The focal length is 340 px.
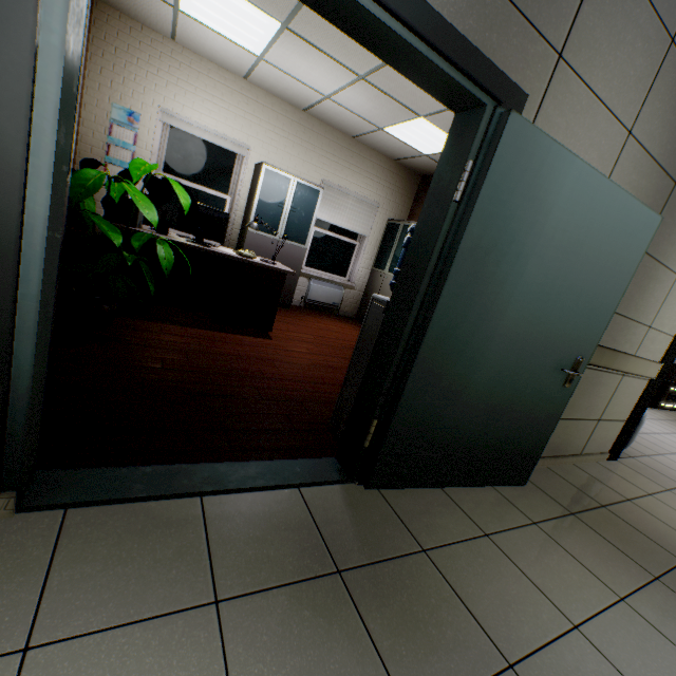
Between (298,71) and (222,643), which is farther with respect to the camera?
(298,71)

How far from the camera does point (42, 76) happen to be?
35.4 inches

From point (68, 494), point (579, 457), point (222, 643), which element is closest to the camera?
point (222, 643)

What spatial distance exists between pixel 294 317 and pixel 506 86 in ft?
15.2

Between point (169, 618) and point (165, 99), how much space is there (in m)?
6.09

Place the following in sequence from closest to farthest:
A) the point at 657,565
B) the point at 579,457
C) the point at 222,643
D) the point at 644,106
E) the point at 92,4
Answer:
the point at 222,643 < the point at 644,106 < the point at 657,565 < the point at 579,457 < the point at 92,4

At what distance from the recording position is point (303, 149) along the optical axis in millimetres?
5945

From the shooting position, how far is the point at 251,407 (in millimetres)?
2500

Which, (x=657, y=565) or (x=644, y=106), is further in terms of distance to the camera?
(x=657, y=565)

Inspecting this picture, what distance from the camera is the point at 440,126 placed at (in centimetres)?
466

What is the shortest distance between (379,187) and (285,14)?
147 inches

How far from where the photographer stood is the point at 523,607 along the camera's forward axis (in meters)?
1.54

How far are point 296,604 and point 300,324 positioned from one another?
4.38m

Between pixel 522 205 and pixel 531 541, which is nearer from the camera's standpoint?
pixel 522 205

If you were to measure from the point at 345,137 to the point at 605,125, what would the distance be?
16.8 ft

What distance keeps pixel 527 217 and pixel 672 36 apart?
143 centimetres

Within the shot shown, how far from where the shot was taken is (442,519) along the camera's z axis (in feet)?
6.41

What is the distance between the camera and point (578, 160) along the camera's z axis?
1707 mm

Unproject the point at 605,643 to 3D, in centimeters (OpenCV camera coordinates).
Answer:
(118, 135, 149)

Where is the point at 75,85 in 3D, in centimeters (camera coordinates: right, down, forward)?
(-81, -78, 104)

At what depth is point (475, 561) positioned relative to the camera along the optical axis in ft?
5.65

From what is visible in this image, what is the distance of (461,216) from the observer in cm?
164

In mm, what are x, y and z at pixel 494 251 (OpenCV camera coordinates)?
(793, -435, 1709)
